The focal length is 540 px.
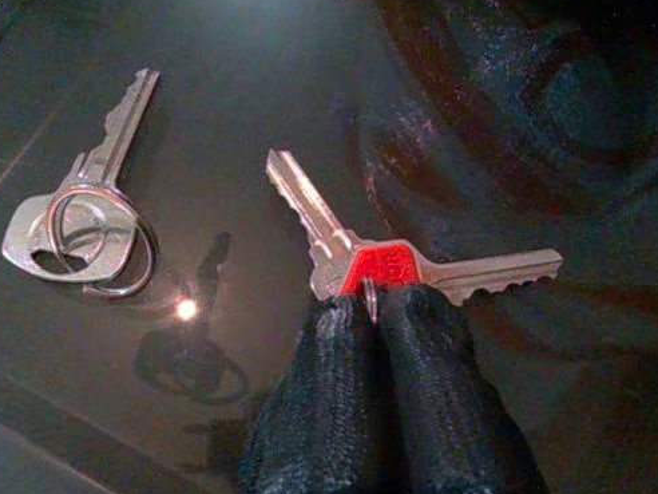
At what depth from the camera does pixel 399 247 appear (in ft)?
0.359

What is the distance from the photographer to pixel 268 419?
0.225 ft

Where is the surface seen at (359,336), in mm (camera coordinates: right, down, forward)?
(4, 13, 77)

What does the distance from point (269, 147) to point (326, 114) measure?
22mm

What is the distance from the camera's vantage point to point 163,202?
0.150 meters

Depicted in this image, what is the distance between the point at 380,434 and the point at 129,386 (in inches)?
3.23

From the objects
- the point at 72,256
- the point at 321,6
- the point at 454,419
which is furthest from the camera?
the point at 321,6

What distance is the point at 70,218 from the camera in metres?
0.121

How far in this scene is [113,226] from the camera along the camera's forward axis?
120 millimetres

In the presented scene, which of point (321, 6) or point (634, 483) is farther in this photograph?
point (321, 6)

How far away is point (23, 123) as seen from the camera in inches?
6.36

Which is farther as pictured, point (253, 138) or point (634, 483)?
point (253, 138)

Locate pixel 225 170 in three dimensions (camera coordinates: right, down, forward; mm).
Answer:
(-30, -22, 157)

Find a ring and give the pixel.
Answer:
(78, 230)

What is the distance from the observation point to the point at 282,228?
0.147 meters

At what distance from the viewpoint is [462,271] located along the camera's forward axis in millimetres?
122

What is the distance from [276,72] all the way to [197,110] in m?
0.029

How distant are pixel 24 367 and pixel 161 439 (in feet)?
0.123
